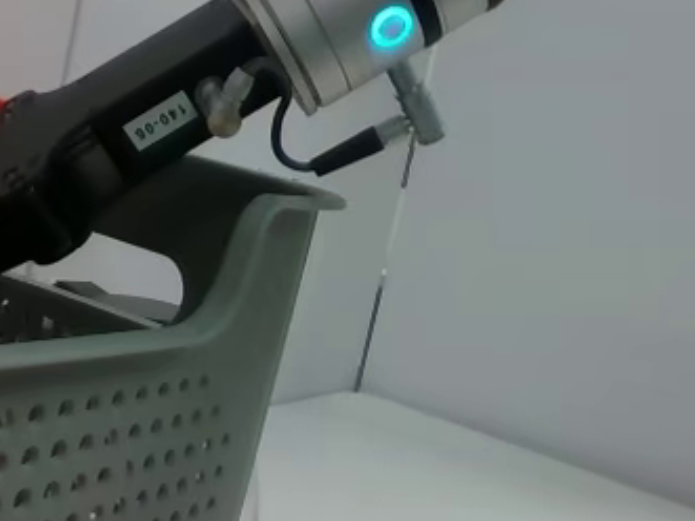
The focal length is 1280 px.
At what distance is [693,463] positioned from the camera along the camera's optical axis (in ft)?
2.945

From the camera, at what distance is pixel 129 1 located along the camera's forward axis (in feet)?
2.183

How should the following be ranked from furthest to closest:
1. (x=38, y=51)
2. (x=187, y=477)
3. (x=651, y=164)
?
(x=651, y=164) → (x=38, y=51) → (x=187, y=477)

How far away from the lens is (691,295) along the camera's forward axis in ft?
2.937

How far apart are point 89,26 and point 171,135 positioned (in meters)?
0.271

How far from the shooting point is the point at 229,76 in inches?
15.52

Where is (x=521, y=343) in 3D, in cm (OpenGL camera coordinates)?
(13.0, -6.2, -95.0)

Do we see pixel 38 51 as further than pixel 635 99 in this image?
No

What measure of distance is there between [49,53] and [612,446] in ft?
1.660

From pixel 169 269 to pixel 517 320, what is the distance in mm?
303

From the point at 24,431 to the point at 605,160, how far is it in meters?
0.691

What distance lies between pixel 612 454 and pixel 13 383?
70.6 centimetres

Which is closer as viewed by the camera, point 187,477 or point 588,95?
point 187,477

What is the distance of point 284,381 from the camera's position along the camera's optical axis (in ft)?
2.995

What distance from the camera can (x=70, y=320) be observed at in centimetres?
47.3

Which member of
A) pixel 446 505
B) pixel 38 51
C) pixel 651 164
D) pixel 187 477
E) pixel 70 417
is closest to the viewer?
pixel 70 417

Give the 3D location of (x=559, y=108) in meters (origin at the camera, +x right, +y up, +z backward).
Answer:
(0.154, 0.111, -0.932)

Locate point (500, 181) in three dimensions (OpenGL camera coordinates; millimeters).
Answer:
(114, 59, -954)

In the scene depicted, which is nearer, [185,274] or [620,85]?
[185,274]

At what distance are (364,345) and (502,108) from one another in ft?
0.699

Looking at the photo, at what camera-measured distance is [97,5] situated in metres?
0.646

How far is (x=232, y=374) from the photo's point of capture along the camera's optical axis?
0.366 metres

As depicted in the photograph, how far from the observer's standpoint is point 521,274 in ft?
3.112
